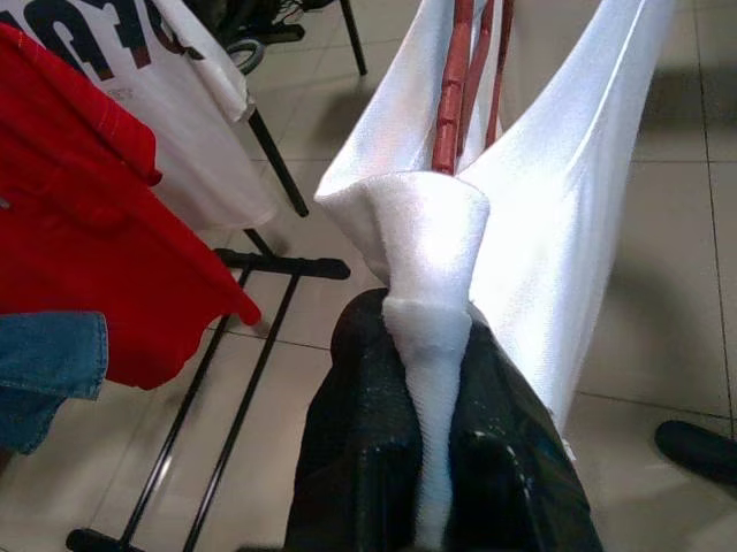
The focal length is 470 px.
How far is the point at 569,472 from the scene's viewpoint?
0.204 ft

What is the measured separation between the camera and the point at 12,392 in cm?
48.8

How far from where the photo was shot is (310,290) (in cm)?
106.3

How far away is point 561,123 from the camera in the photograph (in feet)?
0.40

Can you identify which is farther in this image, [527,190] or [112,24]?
[112,24]

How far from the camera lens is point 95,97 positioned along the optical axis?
1.701 ft

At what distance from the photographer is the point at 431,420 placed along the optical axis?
0.06 meters

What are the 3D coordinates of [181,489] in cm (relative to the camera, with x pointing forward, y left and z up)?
(92.1, 38.0, -41.7)

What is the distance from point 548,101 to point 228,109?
69.8cm

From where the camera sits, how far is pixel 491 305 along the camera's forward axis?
0.345ft

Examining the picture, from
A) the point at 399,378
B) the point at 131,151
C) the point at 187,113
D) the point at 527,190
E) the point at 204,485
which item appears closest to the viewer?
the point at 399,378

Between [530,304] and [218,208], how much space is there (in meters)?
0.83

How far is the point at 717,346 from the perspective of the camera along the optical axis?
2.631 ft

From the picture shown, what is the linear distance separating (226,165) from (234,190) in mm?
54

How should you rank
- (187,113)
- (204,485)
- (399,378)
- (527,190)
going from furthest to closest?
(204,485) > (187,113) > (527,190) > (399,378)

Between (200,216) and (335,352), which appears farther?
(200,216)

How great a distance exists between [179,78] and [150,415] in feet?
2.39

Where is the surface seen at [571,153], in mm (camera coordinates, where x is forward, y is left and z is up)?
(122, -53, 34)

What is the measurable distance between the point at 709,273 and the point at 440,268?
99.6 centimetres

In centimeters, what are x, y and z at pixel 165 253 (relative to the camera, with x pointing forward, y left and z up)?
(69.3, 31.0, 4.0)

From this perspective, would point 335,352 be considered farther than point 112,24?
No

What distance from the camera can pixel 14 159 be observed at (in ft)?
1.70
